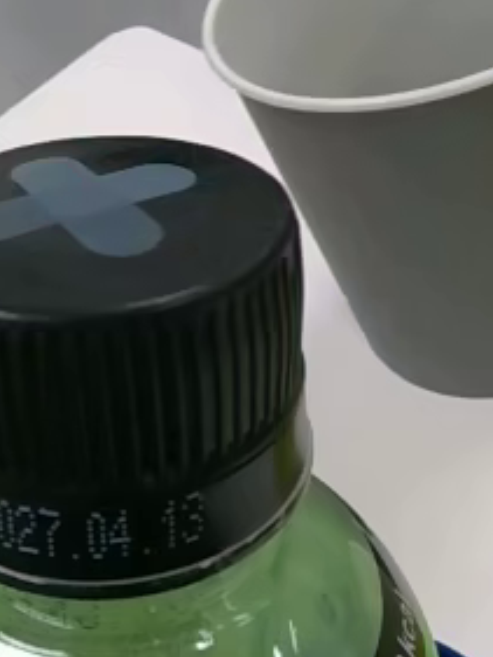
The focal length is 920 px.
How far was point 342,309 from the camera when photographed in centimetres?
61.6

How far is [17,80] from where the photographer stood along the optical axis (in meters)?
1.876

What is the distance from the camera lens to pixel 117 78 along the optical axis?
36.10 inches

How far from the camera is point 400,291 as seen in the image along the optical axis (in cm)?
47.5

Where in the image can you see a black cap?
[96, 286]

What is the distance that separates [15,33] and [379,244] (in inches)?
62.00

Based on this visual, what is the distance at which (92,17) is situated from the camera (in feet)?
6.312

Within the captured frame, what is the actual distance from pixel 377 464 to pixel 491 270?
14.2 cm

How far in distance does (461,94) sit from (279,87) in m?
0.167

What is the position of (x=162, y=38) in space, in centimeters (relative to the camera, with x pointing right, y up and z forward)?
(-8.7, 29.7, 94.2)

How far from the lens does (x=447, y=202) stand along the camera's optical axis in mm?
407

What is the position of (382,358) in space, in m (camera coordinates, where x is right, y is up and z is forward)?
(0.081, -0.019, 0.572)

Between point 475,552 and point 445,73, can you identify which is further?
point 445,73

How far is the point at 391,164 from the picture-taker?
0.393 meters

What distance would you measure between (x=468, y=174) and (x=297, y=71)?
162 millimetres

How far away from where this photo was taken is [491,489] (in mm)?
500
